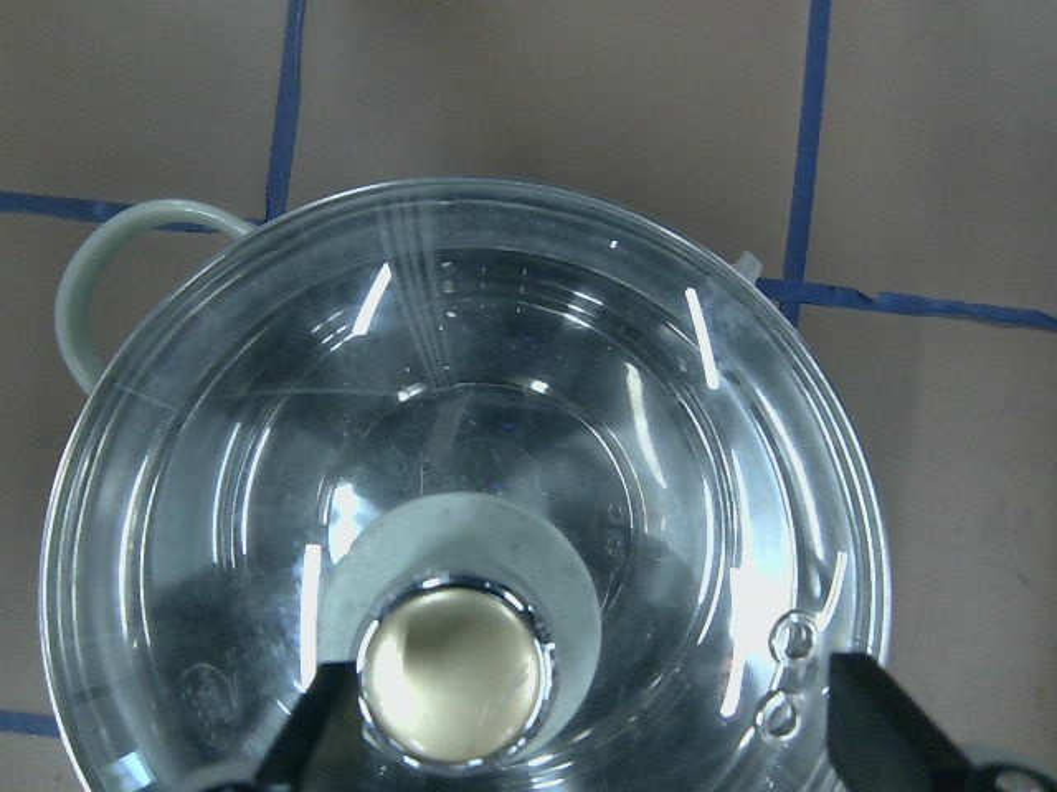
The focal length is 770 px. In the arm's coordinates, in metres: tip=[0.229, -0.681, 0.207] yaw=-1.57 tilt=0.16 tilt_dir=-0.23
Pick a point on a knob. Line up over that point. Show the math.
Knob: pixel (455, 667)
Going straight down, the gripper lands at: (578, 642)
Gap right in the picture ~ -0.028 m
Gap up in the picture ~ 0.001 m
Picture right, in the arm's axes = (cos(yaw), sin(yaw)) = (cos(-1.57), sin(-1.57)) = (0.001, -1.000)
Picture up, in the arm's axes = (-sin(yaw), cos(yaw)) = (1.000, 0.001)
Move = gap right * picture right + gap up * picture up = -0.028 * (0.001, -1.000) + 0.001 * (1.000, 0.001) = (0.001, 0.028) m
Target = tip + move = (0.229, -0.681) + (0.001, 0.028) = (0.230, -0.653) m
Length of the move = sqrt(0.001**2 + 0.028**2) = 0.028 m
Lined up before the move (within 0.02 m)? 0.028 >= 0.02, so no
